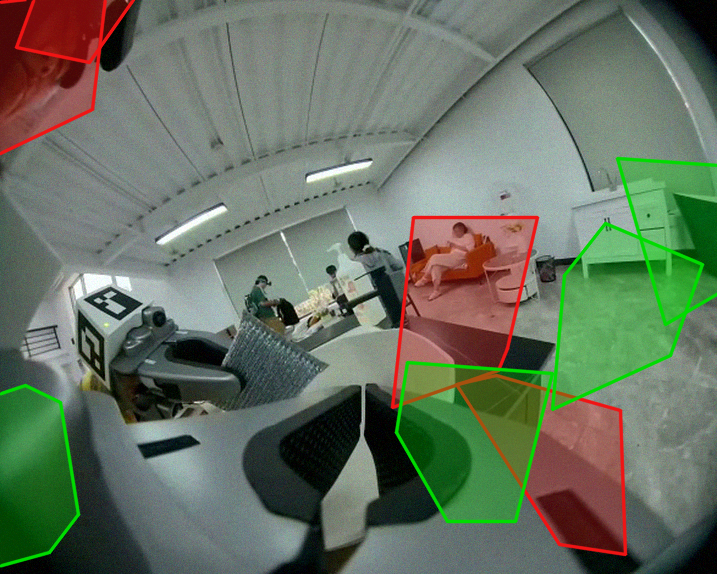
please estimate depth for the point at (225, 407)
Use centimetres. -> 14.7 centimeters
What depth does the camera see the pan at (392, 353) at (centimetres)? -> 27.1 centimeters
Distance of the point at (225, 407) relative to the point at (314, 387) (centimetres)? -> 17.7 centimeters
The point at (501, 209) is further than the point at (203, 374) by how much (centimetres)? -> 192.1 centimeters
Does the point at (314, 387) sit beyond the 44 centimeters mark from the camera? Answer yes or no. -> no
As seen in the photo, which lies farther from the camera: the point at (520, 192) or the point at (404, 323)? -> the point at (520, 192)
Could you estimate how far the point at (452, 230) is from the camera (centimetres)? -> 297.1 centimeters
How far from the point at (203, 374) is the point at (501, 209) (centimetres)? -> 306.7 centimeters
